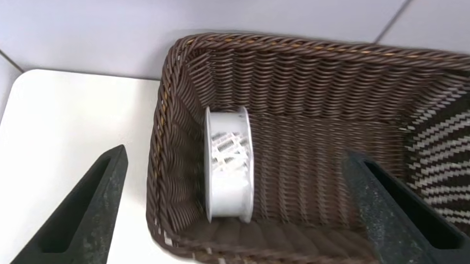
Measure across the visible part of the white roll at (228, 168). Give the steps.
Real span ≈ 8.9 cm
Edges: (228, 112), (228, 216)
Apparent span = 216 − 112 = 104 px
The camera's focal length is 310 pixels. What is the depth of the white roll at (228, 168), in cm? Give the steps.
Distance = focal length × real span ÷ apparent span = 310 × 8.9 ÷ 104 = 26.5 cm
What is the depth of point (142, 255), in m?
0.34
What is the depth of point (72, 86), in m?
0.40
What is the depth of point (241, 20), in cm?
27.5
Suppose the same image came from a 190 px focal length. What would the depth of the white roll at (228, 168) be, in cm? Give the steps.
Distance = focal length × real span ÷ apparent span = 190 × 8.9 ÷ 104 = 16.3 cm
